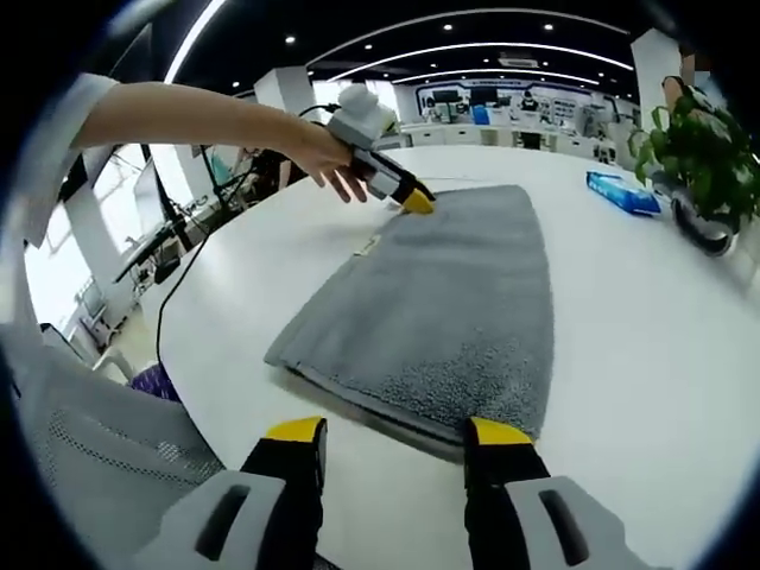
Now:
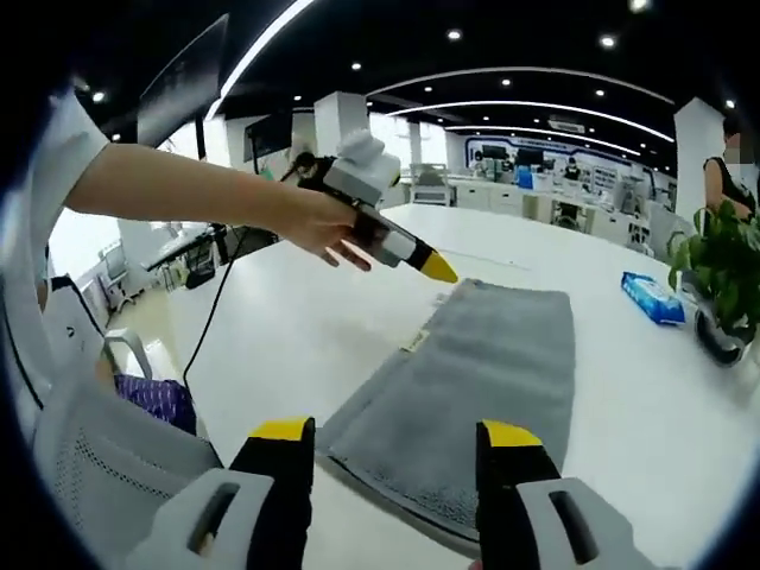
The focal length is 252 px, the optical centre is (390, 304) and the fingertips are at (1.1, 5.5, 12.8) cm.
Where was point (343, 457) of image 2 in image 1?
[296, 362]
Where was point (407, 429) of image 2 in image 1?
[364, 323]
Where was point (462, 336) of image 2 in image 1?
[415, 233]
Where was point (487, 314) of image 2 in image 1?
[439, 212]
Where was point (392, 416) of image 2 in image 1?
[348, 314]
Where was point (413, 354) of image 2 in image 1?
[366, 256]
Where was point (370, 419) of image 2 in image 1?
[325, 320]
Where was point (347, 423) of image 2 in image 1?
[301, 328]
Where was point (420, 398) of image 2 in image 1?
[377, 293]
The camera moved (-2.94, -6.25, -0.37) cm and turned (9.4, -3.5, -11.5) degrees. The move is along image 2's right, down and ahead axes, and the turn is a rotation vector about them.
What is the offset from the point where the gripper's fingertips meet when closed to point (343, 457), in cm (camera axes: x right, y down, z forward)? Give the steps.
Match in image 1: (296, 362)
Lens distortion: too large to triangulate
Depth: about 16.9 cm
Right of the camera: about -3.7 cm
Down from the camera: about 12.0 cm
Offset = (right, down, depth) - fingertips = (-3.7, 12.0, 16.9) - (1.1, 5.5, 12.8) = (-4.8, 6.5, 4.1) cm
Between the fingers? no
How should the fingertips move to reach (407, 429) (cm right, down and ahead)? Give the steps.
Match in image 1: (364, 323)
Lens distortion: too large to triangulate
Depth: about 19.0 cm
Right of the camera: about 1.4 cm
Down from the camera: about 10.3 cm
Offset = (right, down, depth) - fingertips = (1.4, 10.3, 19.0) - (1.1, 5.5, 12.8) = (0.3, 4.8, 6.2) cm
Between the fingers? no
